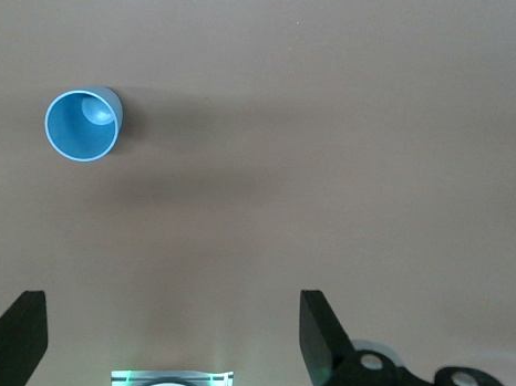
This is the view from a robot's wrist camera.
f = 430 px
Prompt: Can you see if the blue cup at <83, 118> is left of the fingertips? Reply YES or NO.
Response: YES

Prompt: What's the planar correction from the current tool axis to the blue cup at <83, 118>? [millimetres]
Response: left by 141 millimetres, up by 52 millimetres

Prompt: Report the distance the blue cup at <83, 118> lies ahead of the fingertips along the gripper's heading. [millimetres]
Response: 387 millimetres

